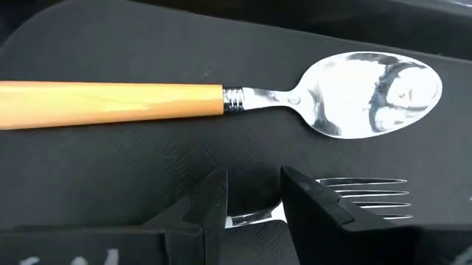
### hey, in this photo is the fork at pixel (372, 193) on the left or right side of the tray at pixel (110, 177)?
Right.

### Horizontal position check: is the spoon at pixel (220, 93) right or left of the fork at pixel (372, 193) in the image?
Left.

### Down or up in the picture: which way must the spoon at pixel (220, 93) go to end up at the tray at pixel (110, 177)?
Down.

### Is the spoon at pixel (220, 93) down or up from the fork at pixel (372, 193), going by the image?
Up.

